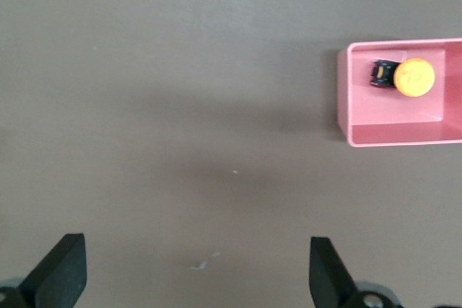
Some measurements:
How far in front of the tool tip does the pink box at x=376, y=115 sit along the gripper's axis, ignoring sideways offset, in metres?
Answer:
0.306 m
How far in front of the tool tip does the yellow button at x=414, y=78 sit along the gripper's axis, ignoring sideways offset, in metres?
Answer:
0.224 m
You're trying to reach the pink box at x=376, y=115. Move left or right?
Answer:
Right
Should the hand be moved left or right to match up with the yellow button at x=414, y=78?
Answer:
Right
